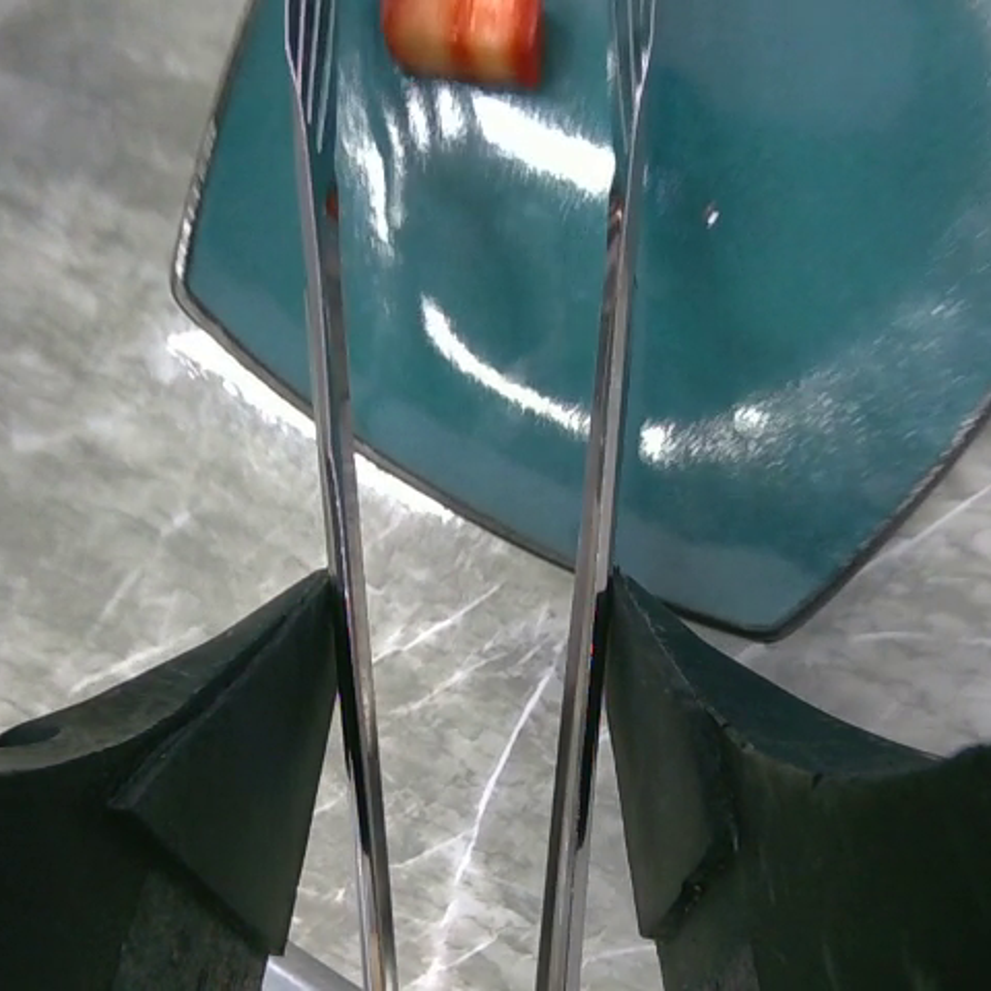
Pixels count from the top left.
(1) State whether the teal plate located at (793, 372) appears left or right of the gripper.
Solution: right
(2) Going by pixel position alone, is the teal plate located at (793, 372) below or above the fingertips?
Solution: above
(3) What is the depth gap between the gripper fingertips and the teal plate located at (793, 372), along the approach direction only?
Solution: 0.054 m
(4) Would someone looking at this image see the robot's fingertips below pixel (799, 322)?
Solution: yes
